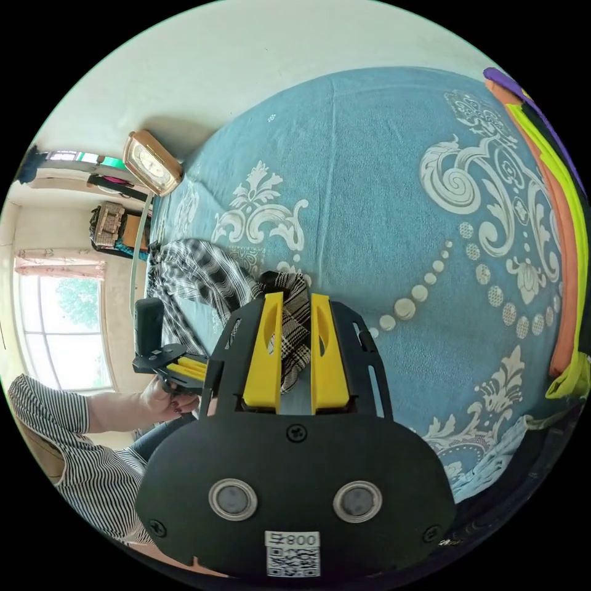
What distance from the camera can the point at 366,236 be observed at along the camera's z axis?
16.1 centimetres

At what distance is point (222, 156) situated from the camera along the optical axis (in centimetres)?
32.7

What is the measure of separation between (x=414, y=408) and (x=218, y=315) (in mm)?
324

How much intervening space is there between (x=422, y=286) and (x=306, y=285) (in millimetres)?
124

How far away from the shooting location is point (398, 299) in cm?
14.5

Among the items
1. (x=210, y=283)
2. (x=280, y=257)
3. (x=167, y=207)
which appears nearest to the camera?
(x=280, y=257)

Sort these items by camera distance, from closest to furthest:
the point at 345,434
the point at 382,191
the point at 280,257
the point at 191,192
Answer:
the point at 345,434 → the point at 382,191 → the point at 280,257 → the point at 191,192

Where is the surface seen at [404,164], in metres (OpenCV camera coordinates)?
(0.116, -0.149, 0.129)

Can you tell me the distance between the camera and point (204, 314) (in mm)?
343

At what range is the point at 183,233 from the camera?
0.432 metres

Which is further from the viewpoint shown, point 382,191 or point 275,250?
point 275,250

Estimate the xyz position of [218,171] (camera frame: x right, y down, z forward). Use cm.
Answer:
(-19.9, -32.4, 33.1)

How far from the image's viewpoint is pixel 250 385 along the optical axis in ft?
0.209

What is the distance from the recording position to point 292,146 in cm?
20.8

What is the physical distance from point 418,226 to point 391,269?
0.170ft

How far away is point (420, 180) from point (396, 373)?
19.7cm

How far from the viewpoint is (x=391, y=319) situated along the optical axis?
0.487 ft

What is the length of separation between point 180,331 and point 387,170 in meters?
0.562

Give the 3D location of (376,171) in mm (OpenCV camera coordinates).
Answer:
(88, -145, 148)

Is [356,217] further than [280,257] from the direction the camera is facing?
No

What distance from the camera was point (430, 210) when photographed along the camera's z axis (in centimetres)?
12.2

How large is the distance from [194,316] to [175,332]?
141 millimetres

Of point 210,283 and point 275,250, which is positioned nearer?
point 275,250
